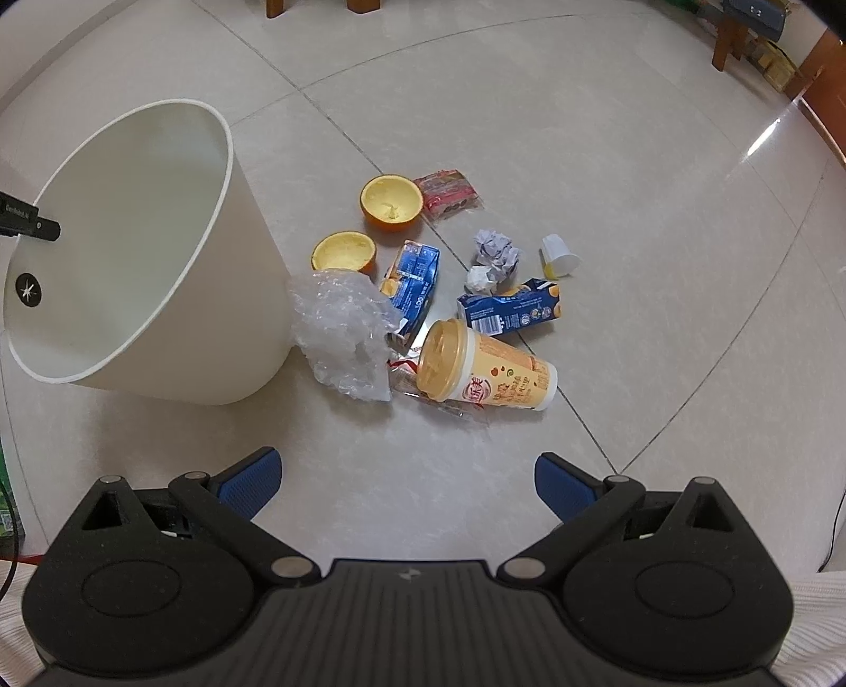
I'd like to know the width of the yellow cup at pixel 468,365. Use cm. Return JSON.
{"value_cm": 6.3}

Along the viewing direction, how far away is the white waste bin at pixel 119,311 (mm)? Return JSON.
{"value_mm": 335}

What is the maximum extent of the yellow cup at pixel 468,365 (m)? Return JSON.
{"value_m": 0.141}

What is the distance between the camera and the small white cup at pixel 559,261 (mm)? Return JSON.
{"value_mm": 435}

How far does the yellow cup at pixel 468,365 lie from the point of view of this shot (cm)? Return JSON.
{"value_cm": 34.7}

